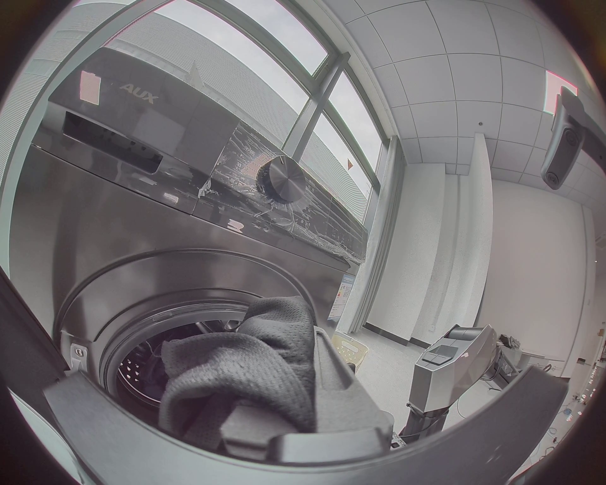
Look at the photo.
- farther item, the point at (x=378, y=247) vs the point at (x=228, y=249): the point at (x=378, y=247)
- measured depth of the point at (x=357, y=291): 1.84 meters
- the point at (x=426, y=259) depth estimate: 1.93 meters
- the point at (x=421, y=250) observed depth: 1.99 meters
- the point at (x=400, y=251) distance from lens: 2.16 meters
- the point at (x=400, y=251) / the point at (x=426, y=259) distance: 0.38 meters
